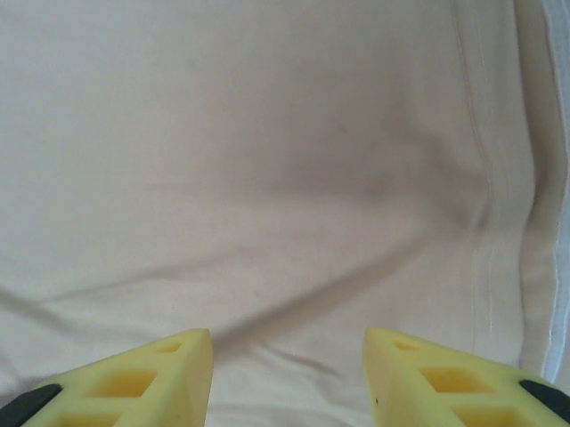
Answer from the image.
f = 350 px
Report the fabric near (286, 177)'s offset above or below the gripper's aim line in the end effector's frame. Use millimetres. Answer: Up by 24 mm.
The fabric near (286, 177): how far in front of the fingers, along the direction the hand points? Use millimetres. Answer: ~65 mm.
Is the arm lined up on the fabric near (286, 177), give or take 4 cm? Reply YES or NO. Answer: YES.
